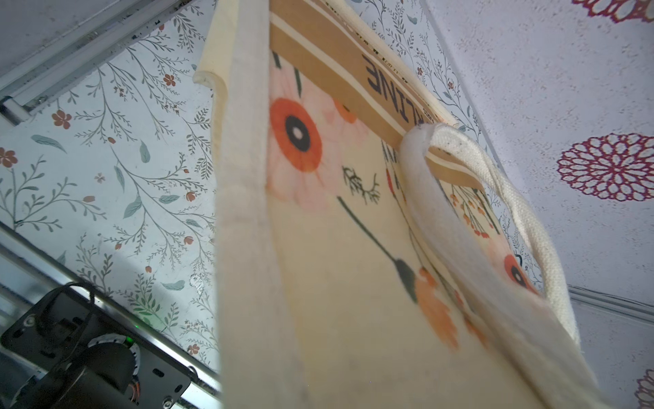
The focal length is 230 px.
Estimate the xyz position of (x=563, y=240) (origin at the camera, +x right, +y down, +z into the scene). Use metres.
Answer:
(0.715, 0.100, 0.650)

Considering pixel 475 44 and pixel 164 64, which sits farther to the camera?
pixel 475 44

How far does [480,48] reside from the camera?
18.57 inches

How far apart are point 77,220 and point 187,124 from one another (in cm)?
16.3

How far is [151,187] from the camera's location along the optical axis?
293 millimetres

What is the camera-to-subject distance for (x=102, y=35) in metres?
0.284

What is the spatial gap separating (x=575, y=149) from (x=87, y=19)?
0.874 metres

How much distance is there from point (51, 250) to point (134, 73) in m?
0.216

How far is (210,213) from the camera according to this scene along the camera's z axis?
31.9cm

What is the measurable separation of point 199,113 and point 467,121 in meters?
0.536

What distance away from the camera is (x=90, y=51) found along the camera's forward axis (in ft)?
0.909

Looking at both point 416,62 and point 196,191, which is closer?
point 196,191

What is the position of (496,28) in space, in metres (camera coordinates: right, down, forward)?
(0.350, -0.310, 0.435)

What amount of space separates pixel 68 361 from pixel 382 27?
2.050 ft

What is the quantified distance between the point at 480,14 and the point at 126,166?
0.642 metres

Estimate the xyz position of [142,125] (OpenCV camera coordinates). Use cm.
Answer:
(-21.5, -9.1, 28.7)

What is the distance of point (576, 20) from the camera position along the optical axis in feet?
1.193

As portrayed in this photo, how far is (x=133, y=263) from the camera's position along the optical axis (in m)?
0.288

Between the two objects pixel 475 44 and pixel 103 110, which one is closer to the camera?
pixel 103 110

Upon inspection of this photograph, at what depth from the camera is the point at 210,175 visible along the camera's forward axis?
31.8cm

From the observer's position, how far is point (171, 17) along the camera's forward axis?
297 millimetres
